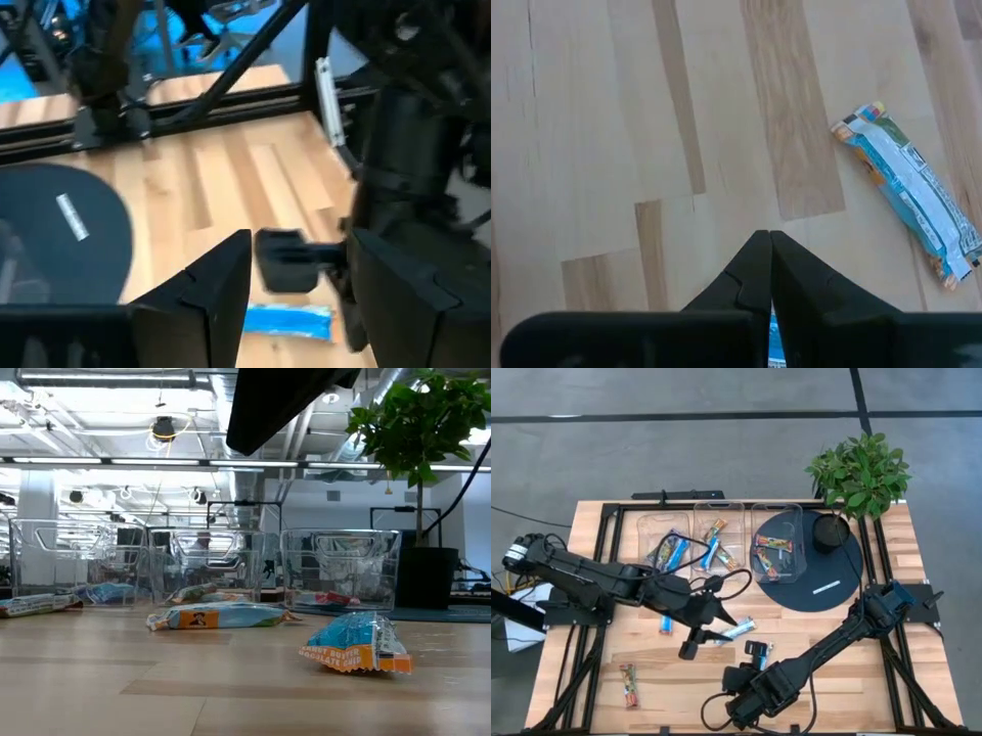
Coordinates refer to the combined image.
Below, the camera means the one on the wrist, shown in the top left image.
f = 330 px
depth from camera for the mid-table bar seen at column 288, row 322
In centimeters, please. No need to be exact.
36
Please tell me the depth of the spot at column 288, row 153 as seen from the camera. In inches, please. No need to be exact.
22
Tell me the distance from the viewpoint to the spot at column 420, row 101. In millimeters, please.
179
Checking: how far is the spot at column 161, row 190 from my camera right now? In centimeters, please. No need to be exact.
52
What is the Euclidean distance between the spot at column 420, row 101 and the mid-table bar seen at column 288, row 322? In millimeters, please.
274
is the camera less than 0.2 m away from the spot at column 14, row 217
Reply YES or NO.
NO
